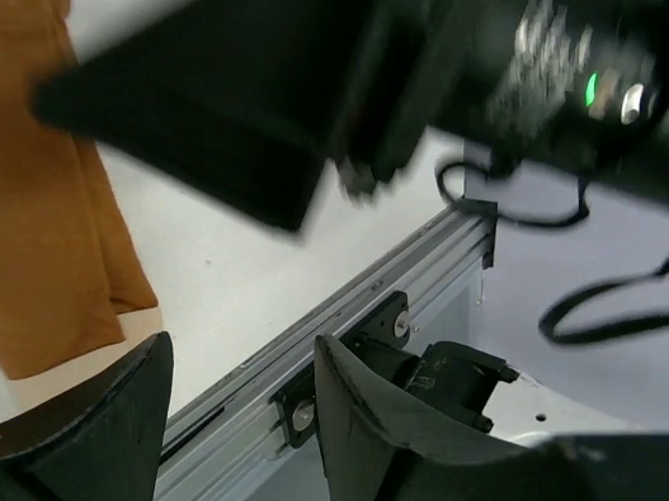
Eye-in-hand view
Measured against the claw, the brown cloth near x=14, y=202 lies left.
Moving straight along its axis, the tool tip reaches the level of the brown cloth after 9.7 centimeters.
